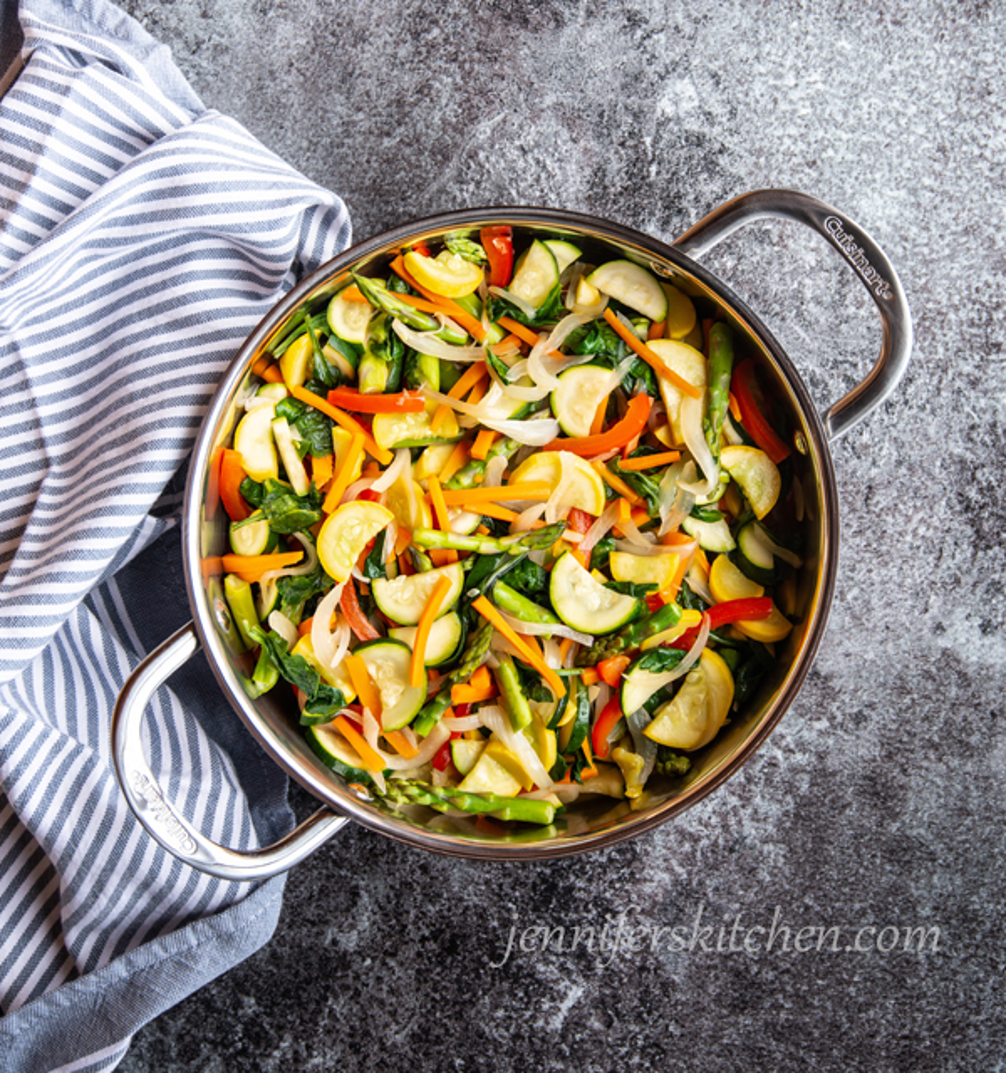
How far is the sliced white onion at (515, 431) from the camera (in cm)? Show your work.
Opposite edges: (481, 422), (556, 420)
Actual size ≈ 3.9 cm
Size in pixels = √((556 - 481)² + (422 - 420)²) = 75 px
Focal length ≈ 1900 px
Distance from the camera = focal length · actual size / size in pixels = 1900 · 3.9 / 75 = 98.8 cm
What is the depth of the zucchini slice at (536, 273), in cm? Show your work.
Opposite edges: (549, 249), (517, 296)
Actual size ≈ 2.9 cm
Size in pixels = √((549 - 517)² + (296 - 249)²) = 57 px
Distance from the camera = focal length · actual size / size in pixels = 1900 · 2.9 / 57 = 96.7 cm
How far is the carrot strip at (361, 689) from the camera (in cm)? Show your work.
Opposite edges: (348, 657), (379, 724)
Actual size ≈ 3.8 cm
Size in pixels = √((379 - 348)² + (724 - 657)²) = 74 px
Distance from the camera = focal length · actual size / size in pixels = 1900 · 3.8 / 74 = 97.6 cm
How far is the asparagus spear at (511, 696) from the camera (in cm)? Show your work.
Opposite edges: (499, 653), (524, 728)
Actual size ≈ 4.0 cm
Size in pixels = √((524 - 499)² + (728 - 653)²) = 79 px
Distance from the camera = focal length · actual size / size in pixels = 1900 · 4.0 / 79 = 96.2 cm
